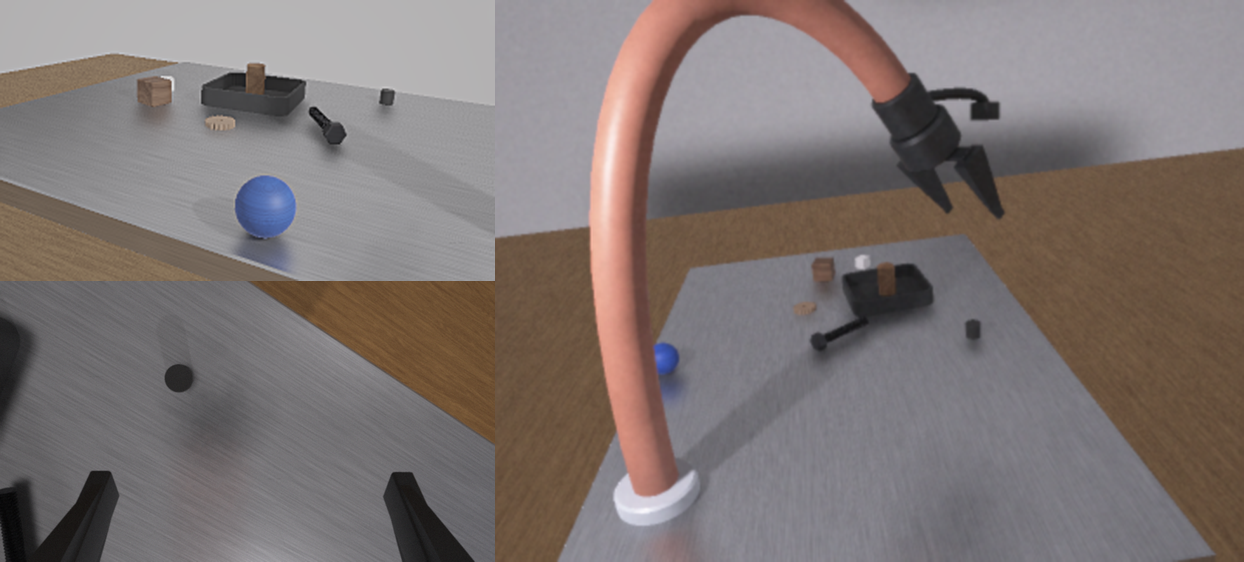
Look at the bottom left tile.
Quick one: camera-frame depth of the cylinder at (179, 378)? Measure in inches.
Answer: 11.8 in.
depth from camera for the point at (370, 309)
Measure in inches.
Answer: 50.4 in.
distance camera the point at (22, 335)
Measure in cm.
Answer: 30.6 cm.
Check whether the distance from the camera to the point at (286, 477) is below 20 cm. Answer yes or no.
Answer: No.
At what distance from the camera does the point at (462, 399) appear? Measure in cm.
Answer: 135.9 cm.
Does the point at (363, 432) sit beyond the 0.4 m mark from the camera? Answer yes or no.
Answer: No.
